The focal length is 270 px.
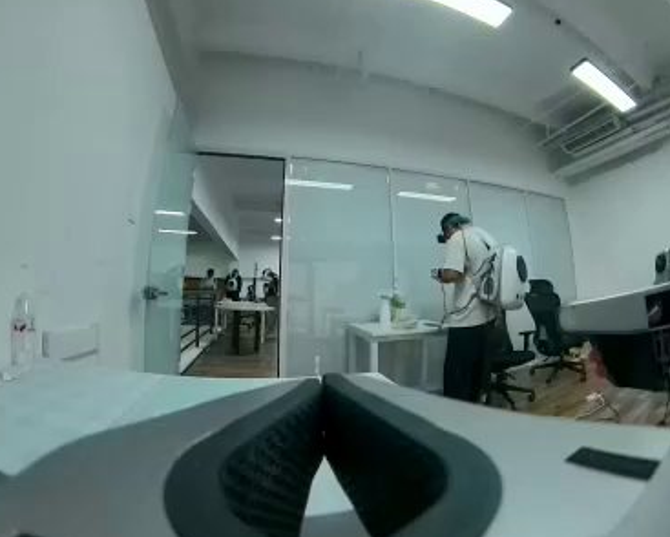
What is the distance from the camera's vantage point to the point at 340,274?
8.238 ft

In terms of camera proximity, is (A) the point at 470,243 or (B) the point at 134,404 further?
(A) the point at 470,243

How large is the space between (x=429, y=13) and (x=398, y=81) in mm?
1136

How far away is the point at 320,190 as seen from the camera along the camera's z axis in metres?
2.53

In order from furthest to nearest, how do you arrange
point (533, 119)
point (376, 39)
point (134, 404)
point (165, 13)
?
1. point (533, 119)
2. point (376, 39)
3. point (165, 13)
4. point (134, 404)

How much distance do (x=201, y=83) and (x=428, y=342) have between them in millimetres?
3460

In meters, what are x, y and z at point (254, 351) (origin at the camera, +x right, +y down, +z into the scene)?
(-1.249, 1.323, 4.178)

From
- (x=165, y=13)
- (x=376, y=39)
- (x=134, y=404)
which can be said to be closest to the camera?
(x=134, y=404)

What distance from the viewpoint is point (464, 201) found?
9.818 feet

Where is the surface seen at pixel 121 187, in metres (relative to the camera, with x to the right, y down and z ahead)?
(-1.079, -0.390, 1.131)

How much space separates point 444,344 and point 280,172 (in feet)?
7.97

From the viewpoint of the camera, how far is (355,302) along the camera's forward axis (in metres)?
2.52

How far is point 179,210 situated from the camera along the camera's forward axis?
6.316 feet

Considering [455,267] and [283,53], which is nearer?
[455,267]

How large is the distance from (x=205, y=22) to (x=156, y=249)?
82.10 inches

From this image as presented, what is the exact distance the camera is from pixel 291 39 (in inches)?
80.90

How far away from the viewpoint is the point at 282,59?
250.9 cm

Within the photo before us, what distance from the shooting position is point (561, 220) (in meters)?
3.54

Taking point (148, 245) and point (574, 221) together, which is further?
point (574, 221)

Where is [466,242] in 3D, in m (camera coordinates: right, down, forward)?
(0.872, -0.164, 1.725)

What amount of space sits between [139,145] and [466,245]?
6.878ft

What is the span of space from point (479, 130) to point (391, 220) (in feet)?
6.55

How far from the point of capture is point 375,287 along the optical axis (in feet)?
8.49
